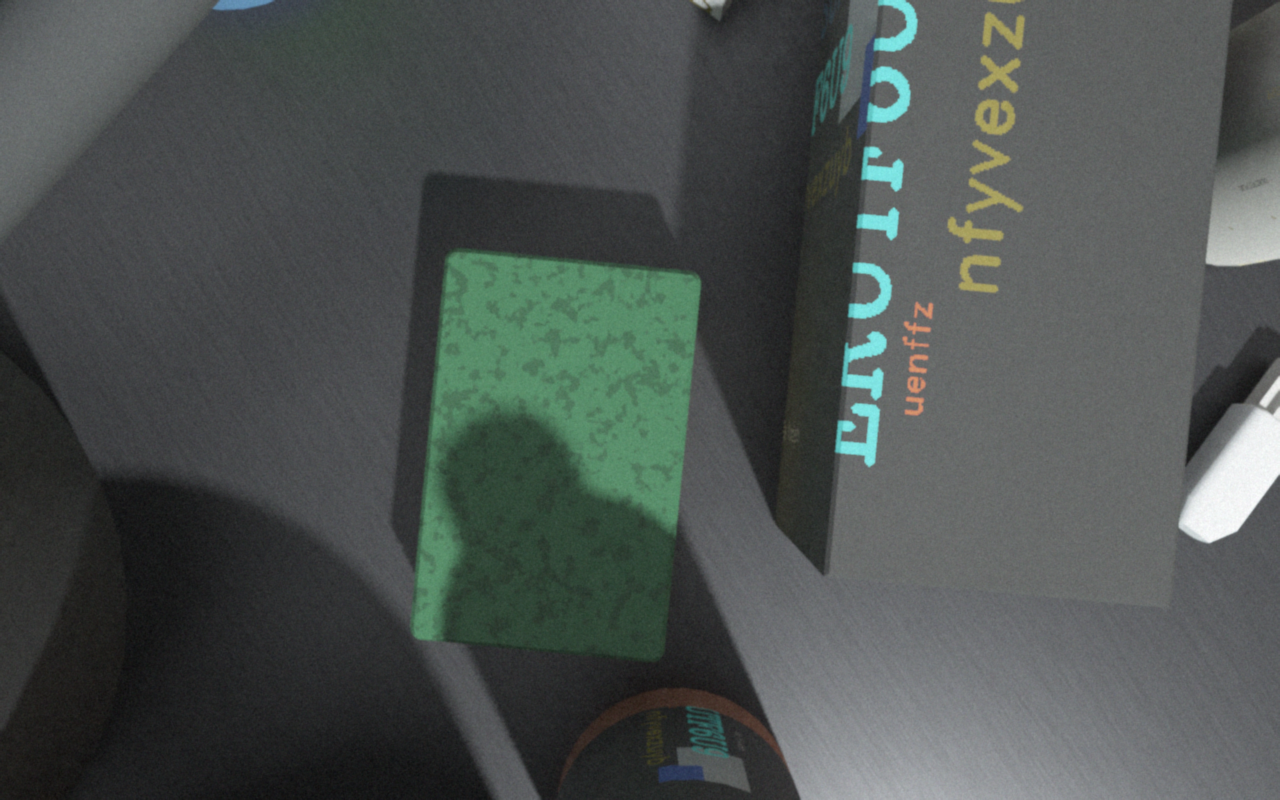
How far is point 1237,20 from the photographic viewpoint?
26.7 cm

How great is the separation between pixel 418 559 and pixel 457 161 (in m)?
0.10

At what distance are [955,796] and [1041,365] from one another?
13.0 centimetres

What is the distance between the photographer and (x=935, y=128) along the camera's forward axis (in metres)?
0.20

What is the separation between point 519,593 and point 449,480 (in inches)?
1.18

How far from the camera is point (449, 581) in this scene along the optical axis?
243mm

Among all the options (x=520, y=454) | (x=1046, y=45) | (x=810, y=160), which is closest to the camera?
(x=1046, y=45)

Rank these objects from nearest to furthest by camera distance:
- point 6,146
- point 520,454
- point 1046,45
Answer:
point 6,146
point 1046,45
point 520,454

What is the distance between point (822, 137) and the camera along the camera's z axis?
24.8 cm

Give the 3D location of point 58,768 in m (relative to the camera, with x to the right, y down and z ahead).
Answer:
(-0.135, 0.085, 0.250)

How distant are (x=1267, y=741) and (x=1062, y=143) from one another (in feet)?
0.56

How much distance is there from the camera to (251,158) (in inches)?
10.52

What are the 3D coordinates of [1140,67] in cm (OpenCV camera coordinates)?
(9.1, -6.0, 19.5)

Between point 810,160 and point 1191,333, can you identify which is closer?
point 1191,333

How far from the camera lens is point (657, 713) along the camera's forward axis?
250 millimetres

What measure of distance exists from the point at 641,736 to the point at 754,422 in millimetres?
80

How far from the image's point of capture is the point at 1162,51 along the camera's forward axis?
19.5 cm

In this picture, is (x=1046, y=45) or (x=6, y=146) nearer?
(x=6, y=146)

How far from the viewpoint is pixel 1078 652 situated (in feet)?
0.89

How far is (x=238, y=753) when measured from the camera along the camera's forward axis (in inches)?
10.63

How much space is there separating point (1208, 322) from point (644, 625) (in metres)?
0.16

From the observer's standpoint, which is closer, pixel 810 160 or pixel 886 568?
pixel 886 568

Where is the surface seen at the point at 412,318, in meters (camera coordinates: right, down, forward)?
(-0.057, -0.020, 0.268)
